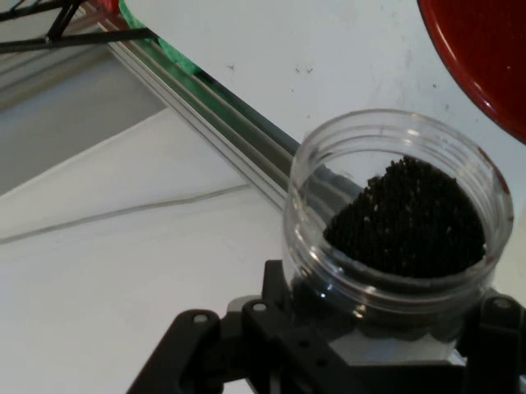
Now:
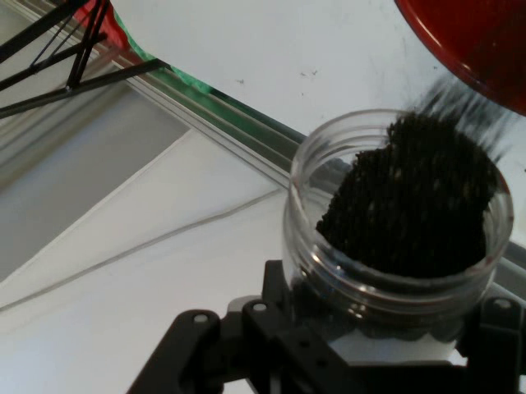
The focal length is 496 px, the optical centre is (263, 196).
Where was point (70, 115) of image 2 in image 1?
[43, 70]
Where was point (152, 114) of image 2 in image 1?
[130, 85]
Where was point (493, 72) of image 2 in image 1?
[503, 96]
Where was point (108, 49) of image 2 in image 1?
[95, 10]
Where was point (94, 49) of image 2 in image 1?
[81, 7]
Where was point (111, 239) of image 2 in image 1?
[64, 205]
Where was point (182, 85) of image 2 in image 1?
[167, 62]
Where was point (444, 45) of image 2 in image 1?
[459, 59]
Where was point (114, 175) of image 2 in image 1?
[79, 140]
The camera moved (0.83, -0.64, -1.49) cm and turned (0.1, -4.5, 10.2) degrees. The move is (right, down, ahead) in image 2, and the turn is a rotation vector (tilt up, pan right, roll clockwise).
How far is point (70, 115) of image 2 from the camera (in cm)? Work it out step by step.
In image 1: (43, 70)
Lens distortion: small
Without the rotation = (43, 70) rotated by (-0.1, 4.5, -10.2) degrees = (70, 111)
Shift in y = 111 - 115 = -4 px, too small to triangulate
Estimated depth: about 103.7 cm
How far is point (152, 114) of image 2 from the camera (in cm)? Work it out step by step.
In image 1: (130, 85)
Lens distortion: small
Without the rotation = (130, 85) rotated by (-0.1, 4.5, -10.2) degrees = (154, 109)
Shift in y = 109 - 114 = -5 px, too small to triangulate
Estimated depth: about 100.3 cm
